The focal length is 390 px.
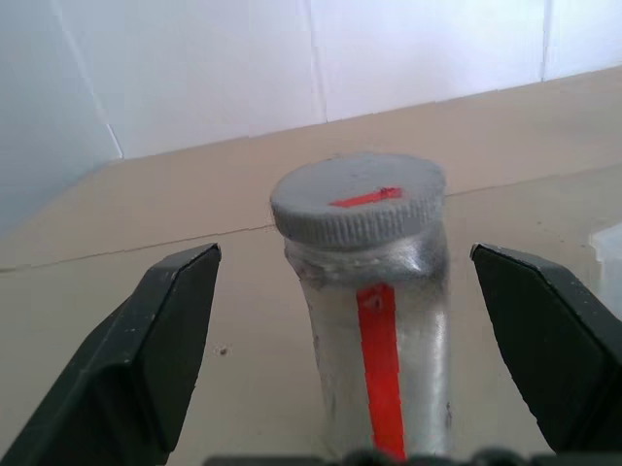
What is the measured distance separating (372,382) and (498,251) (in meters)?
0.047

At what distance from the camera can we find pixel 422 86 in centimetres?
62.3

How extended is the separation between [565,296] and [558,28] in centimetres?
70.8

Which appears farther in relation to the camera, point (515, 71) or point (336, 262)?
point (515, 71)

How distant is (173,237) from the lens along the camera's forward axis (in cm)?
34.8

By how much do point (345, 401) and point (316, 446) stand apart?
0.034 m

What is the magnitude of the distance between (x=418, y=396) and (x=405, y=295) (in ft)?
0.119

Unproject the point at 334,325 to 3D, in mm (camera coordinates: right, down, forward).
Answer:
(6, 23, 97)

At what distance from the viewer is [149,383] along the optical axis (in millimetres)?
62

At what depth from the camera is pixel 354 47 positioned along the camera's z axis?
23.38 inches

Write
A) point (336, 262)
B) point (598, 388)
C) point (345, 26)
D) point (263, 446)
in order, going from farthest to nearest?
point (345, 26), point (263, 446), point (336, 262), point (598, 388)

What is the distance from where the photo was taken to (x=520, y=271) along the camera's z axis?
80 mm

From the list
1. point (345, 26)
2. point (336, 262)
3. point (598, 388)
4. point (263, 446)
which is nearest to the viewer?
point (598, 388)

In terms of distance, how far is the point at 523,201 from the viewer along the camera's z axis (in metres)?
0.288

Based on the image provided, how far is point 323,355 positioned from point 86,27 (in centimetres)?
68.9

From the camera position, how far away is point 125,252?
337 millimetres

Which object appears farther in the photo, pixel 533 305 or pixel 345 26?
pixel 345 26

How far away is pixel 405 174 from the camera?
0.096 m

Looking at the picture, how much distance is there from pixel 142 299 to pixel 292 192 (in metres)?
0.043

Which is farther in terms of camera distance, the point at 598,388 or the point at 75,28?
the point at 75,28

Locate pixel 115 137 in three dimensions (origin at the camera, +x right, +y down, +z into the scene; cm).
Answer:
(-34.2, -17.0, 66.1)

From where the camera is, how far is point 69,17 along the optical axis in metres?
0.576

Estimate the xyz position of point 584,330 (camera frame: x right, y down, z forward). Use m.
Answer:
(0.046, 0.016, 0.063)
